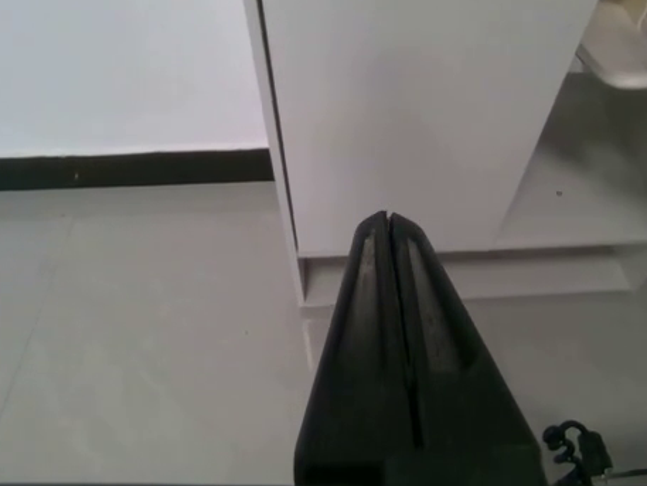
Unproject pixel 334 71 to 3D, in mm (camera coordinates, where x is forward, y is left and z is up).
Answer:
(299, -7, 112)

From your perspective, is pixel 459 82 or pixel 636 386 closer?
pixel 459 82

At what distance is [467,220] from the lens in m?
0.427

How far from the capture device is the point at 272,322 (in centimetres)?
53.9

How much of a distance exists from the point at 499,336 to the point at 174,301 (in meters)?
0.387

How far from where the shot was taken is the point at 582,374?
49.3 centimetres

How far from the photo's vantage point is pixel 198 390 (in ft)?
1.624

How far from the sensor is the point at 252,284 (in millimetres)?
567

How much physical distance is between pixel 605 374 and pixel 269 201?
46.6cm

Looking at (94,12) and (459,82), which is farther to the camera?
(94,12)

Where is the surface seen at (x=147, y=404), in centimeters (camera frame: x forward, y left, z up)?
(48.8, 18.5, -17.0)

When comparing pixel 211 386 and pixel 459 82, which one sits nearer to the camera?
pixel 459 82

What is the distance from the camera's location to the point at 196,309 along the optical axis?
55.0cm

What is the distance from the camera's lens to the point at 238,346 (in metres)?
0.523

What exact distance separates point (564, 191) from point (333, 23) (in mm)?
335

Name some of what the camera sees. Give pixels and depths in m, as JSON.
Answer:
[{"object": "floor", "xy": [112, 340], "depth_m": 0.531}]

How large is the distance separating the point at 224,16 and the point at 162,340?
1.183 ft

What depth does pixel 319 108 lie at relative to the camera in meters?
0.321
